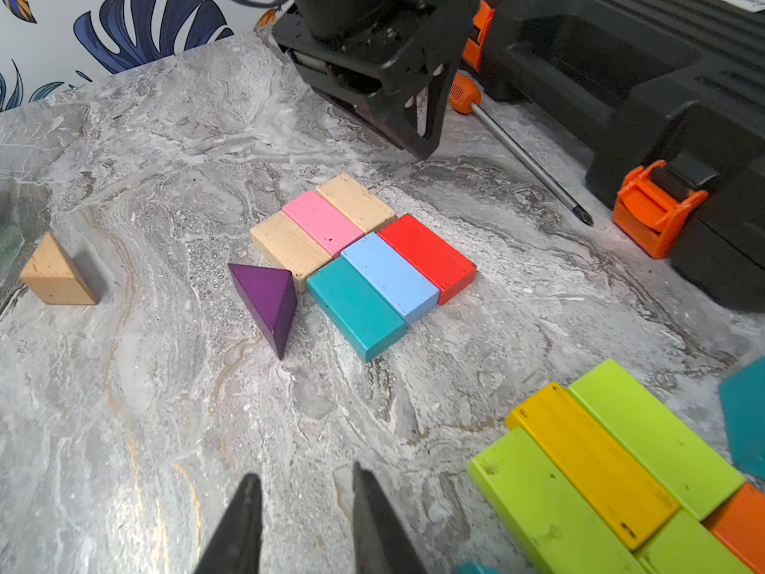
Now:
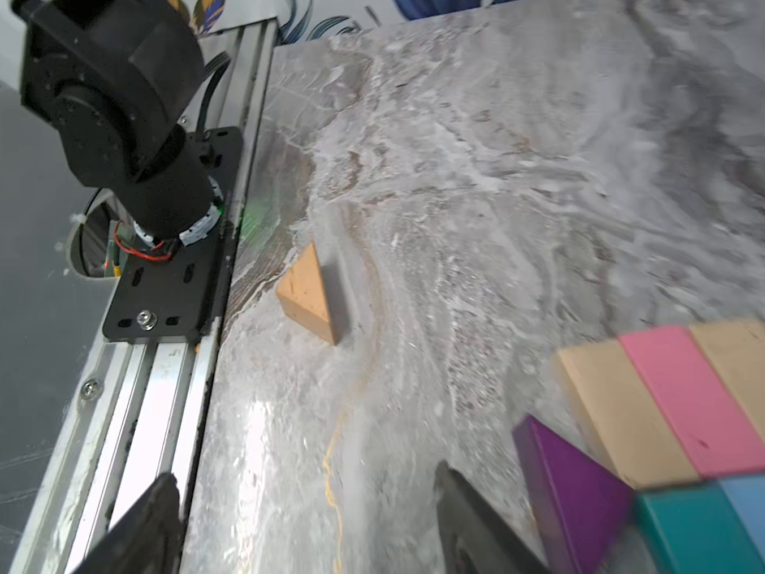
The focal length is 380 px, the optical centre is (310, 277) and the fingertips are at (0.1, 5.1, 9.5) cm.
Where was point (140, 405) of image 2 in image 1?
out of view
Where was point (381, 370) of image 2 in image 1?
[139, 302]
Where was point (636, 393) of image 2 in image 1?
[294, 231]
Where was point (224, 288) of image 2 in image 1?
out of view
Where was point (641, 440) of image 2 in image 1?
[300, 252]
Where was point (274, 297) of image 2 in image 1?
[31, 296]
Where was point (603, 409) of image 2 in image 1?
[278, 247]
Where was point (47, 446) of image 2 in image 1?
out of view
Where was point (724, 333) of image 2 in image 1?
[332, 185]
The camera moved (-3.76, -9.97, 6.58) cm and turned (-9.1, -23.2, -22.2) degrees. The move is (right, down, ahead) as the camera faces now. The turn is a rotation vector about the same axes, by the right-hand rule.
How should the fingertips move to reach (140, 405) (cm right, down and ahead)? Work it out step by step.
Match in image 1: out of view, so can't triangulate
Depth: about 23.0 cm
Right of the camera: about -10.3 cm
Down from the camera: about 7.2 cm
Offset = (right, down, depth) - fingertips = (-10.3, 7.2, 23.0) - (0.1, 5.1, 9.5) = (-10.4, 2.1, 13.5) cm
Between the fingers? no
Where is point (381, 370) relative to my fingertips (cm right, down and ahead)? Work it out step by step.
Match in image 1: (139, 302)
Lens distortion: small
With the camera's turn undone = (139, 302) rotated by (9.1, 23.2, 22.2) degrees = (313, 209)
Parallax in y = 209 - 370 = -161 px
Pixels from centre = 209 - 277 = -68 px
Depth = (focal length * move down - pixels from centre * move ahead) / parallax = (380 * (-9.97) - (-68) * 6.58) / (-161) = (-3788.6 - (-447.44)) / (-161) = -3341.16 / (-161) = 20.8 cm
Right of the camera: about 3.9 cm
Down from the camera: about 4.7 cm
Offset = (right, down, depth) - fingertips = (3.9, 4.7, 20.8) - (0.1, 5.1, 9.5) = (3.8, -0.4, 11.3) cm
Between the fingers? no
